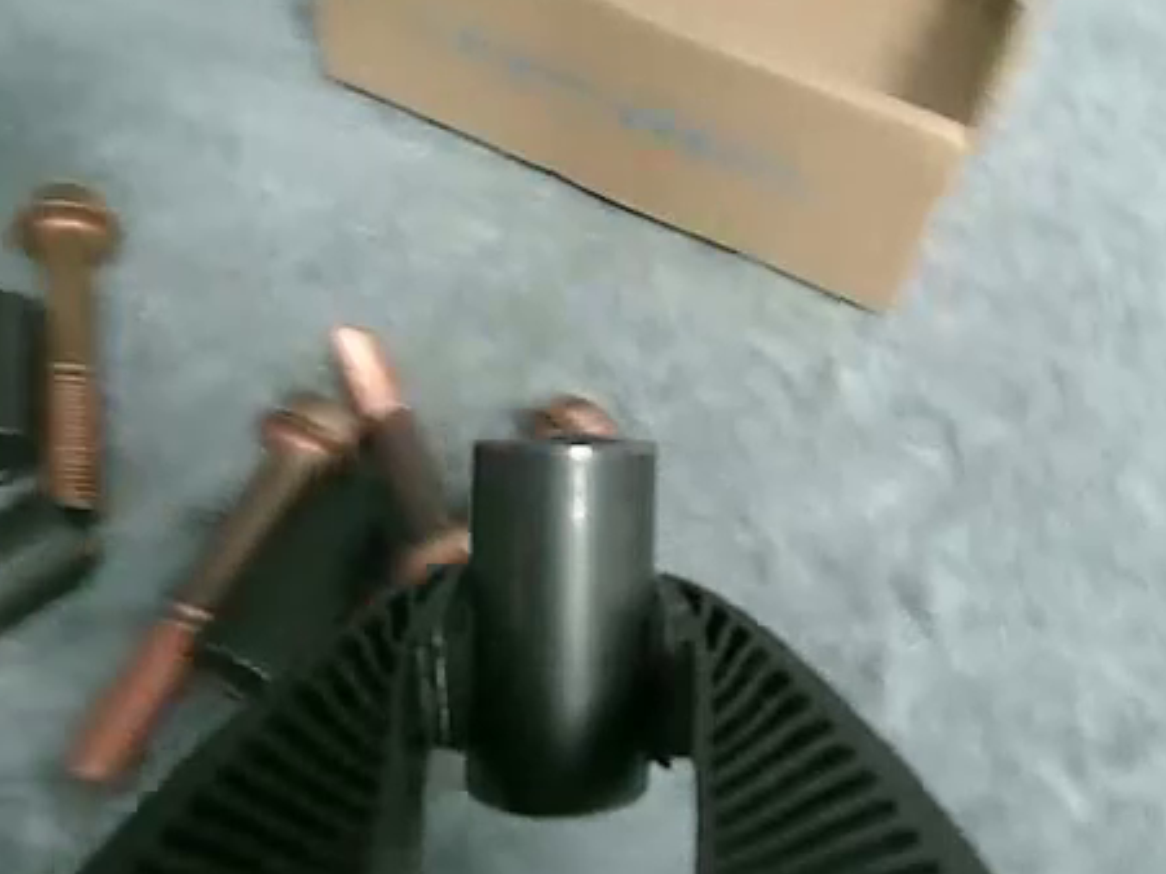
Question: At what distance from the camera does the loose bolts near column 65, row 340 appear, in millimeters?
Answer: ~222 mm

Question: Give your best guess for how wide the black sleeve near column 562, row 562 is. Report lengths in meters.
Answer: ~0.018 m

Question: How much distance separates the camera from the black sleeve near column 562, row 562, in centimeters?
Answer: ~11.7 cm

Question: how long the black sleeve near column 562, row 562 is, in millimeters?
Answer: ~38 mm

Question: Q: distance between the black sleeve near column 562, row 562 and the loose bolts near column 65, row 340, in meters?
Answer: ~0.147 m

